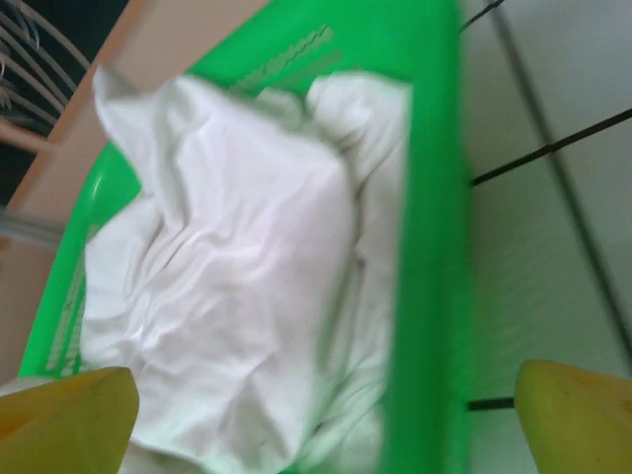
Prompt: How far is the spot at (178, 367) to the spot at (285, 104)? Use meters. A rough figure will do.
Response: 0.17 meters

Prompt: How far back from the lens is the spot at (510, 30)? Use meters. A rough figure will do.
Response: 0.20 meters

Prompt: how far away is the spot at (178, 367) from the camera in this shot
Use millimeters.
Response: 239 millimeters

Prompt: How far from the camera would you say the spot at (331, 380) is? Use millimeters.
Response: 172 millimeters

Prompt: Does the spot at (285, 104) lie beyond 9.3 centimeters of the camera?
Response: Yes

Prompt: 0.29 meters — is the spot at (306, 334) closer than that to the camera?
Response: Yes

